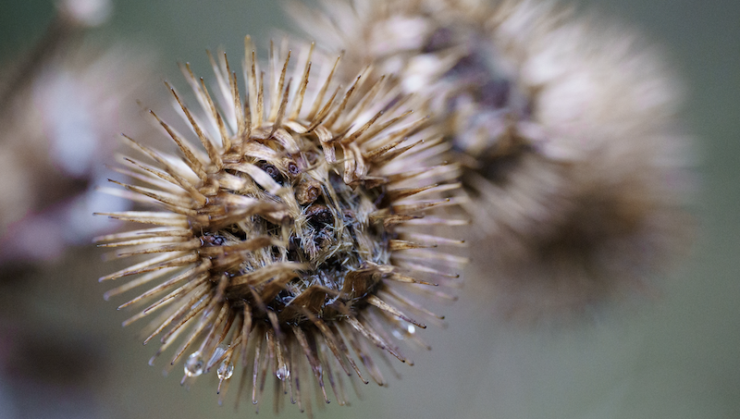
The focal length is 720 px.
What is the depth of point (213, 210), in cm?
4.7
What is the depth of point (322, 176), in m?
0.050
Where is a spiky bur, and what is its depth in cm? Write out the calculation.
Location: (288, 228)
Opposite edges: (185, 381), (382, 81)
Size in pixels = √((382 − 185)² + (381 − 81)²) = 359 px
Real size ≈ 2.5 cm
Depth = focal length × real size / size in pixels = 720 × 2.5 / 359 = 5.0 cm
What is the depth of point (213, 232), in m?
0.048
